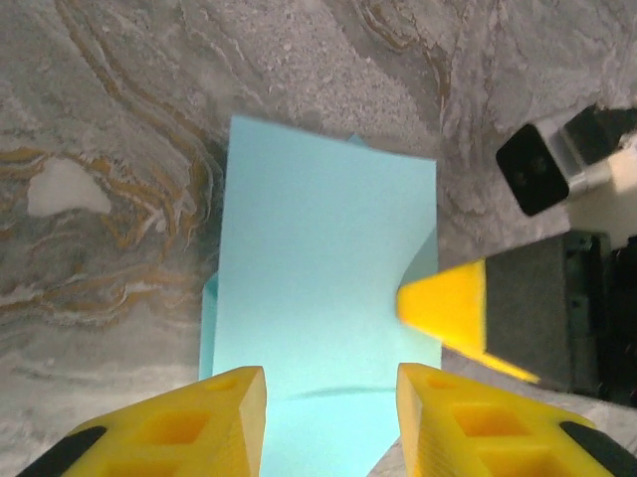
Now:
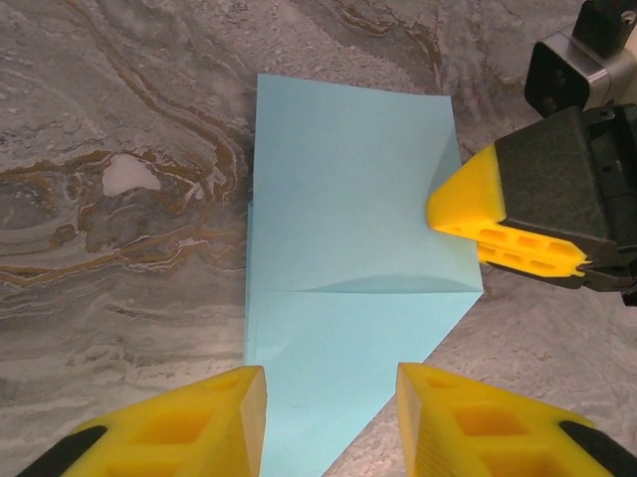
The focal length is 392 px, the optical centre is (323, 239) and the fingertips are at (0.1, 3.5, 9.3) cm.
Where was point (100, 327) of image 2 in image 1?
[3, 395]
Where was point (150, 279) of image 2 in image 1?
[81, 334]
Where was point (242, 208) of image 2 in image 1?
[211, 248]
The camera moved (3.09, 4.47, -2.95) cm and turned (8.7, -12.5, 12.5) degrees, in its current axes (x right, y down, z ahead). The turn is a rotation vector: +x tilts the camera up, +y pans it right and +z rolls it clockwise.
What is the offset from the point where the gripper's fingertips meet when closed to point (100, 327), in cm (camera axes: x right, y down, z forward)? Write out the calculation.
Match in image 1: (3, 395)
Lens distortion: small
With the camera's turn undone = (3, 395) rotated by (-8.7, 12.5, -12.5) degrees = (149, 497)
Parallax in y = 497 - 327 = 170 px
Pixels from centre = 497 - 239 = 258 px
Depth = (focal length * move down - pixels from centre * move ahead) / parallax = (392 * 4.47 - 258 * (-2.95)) / 170 = (1752.24 - (-761.1)) / 170 = 2513.34 / 170 = 14.8 cm
Right of the camera = (x - centre x) * depth / focal length = (100 - 323) * 14.8 / 392 = -8.4 cm
Down from the camera = (y - centre y) * depth / focal length = (327 - 239) * 14.8 / 392 = 3.3 cm
From the fingertips = (right, down, depth) - fingertips = (-8.4, 3.3, 14.8) - (0.1, 3.5, 9.3) = (-8.5, -0.2, 5.5) cm
Between the fingers? no
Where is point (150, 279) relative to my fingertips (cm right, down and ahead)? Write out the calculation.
Match in image 1: (81, 334)
Lens distortion: small
With the camera's turn undone = (81, 334) rotated by (-8.7, 12.5, -12.5) degrees = (207, 427)
Parallax in y = 427 - 279 = 148 px
Pixels from centre = 427 - 239 = 188 px
Depth = (focal length * move down - pixels from centre * move ahead) / parallax = (392 * 4.47 - 188 * (-2.95)) / 148 = (1752.24 - (-554.6)) / 148 = 2306.84 / 148 = 15.6 cm
Right of the camera = (x - centre x) * depth / focal length = (150 - 323) * 15.6 / 392 = -6.9 cm
Down from the camera = (y - centre y) * depth / focal length = (279 - 239) * 15.6 / 392 = 1.6 cm
From the fingertips = (right, down, depth) - fingertips = (-6.9, 1.6, 15.6) - (0.1, 3.5, 9.3) = (-7.0, -1.9, 6.3) cm
Between the fingers? no
